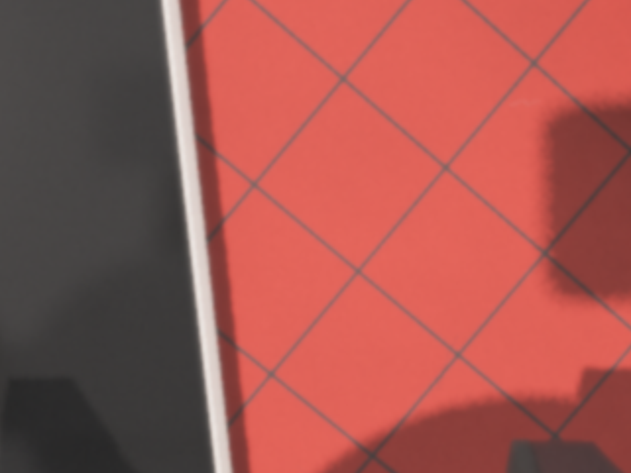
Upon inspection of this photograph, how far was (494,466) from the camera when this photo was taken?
0.17 metres

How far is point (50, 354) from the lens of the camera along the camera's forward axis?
15.2 centimetres

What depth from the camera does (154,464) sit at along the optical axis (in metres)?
0.15

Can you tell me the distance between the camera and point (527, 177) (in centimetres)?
16.5

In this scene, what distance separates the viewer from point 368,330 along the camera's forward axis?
0.541 ft
